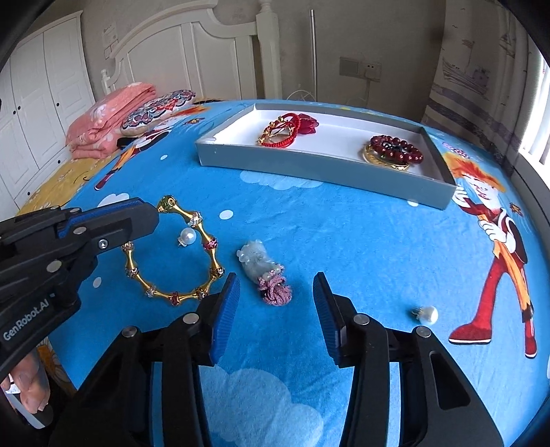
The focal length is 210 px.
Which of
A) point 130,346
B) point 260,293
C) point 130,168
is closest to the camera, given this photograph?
point 130,346

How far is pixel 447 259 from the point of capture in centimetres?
13.6

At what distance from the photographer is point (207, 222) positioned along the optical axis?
184mm

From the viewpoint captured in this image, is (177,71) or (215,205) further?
(177,71)

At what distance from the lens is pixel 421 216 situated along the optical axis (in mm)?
169

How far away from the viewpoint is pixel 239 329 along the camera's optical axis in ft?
0.395

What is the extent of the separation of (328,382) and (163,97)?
113.4cm

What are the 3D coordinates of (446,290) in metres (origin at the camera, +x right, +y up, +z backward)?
(0.130, -0.049, -0.119)

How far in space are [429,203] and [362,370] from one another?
0.190 meters

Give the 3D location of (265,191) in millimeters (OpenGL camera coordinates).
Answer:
(-11, 35, -205)

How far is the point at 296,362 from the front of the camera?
4.11 inches

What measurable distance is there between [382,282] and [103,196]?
36.8 cm

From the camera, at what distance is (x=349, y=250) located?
6.04 inches

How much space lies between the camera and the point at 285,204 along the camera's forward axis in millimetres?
191

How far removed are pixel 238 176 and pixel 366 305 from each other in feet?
0.593

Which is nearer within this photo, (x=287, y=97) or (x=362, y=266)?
(x=362, y=266)

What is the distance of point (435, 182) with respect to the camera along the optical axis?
154 mm

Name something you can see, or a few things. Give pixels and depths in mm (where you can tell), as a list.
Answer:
- jade pendant (264, 271): 132 mm
- gold bangle (173, 251)
- bedsheet (361, 240): 158 mm
- grey tray (309, 168): 202 mm
